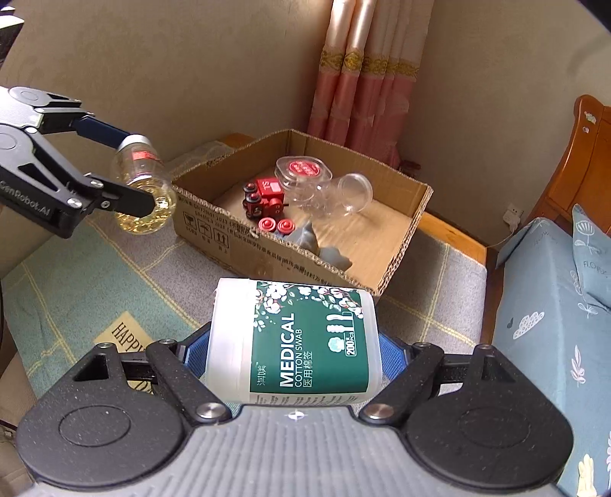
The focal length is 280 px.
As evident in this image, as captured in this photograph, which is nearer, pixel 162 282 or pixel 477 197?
pixel 162 282

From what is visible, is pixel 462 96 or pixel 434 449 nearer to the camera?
pixel 434 449

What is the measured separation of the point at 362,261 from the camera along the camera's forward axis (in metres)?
0.330

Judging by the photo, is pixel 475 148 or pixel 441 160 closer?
pixel 475 148

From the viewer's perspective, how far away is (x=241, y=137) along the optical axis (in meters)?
0.558

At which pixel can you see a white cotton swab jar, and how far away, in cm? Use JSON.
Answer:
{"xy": [298, 340], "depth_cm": 11.5}

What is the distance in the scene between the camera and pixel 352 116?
0.742 metres

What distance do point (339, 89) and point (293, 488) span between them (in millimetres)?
782

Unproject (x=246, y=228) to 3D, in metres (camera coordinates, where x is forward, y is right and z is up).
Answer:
(0.255, -0.046, 0.031)

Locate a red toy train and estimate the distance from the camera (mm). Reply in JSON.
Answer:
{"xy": [265, 197], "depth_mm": 342}

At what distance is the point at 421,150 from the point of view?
3.966 ft

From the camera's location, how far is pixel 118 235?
1.072 ft

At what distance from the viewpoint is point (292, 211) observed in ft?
1.214

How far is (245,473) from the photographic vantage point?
0.038 meters

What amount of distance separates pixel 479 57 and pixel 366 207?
1.091 metres

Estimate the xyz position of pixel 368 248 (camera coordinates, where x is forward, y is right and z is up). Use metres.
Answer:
(0.348, 0.089, 0.017)

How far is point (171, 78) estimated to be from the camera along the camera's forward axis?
0.371m

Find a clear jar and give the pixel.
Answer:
(344, 195)

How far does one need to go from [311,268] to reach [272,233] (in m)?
0.088

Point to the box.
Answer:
[401, 260]

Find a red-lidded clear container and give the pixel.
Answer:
(302, 172)

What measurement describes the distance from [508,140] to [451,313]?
1.132 m
